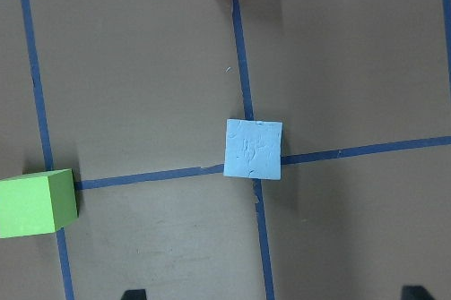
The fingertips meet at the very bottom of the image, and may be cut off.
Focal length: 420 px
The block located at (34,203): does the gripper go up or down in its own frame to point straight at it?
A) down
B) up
A) down
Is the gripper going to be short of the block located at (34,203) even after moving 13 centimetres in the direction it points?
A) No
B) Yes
B) Yes
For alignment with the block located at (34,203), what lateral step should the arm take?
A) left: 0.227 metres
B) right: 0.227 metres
A) left: 0.227 metres
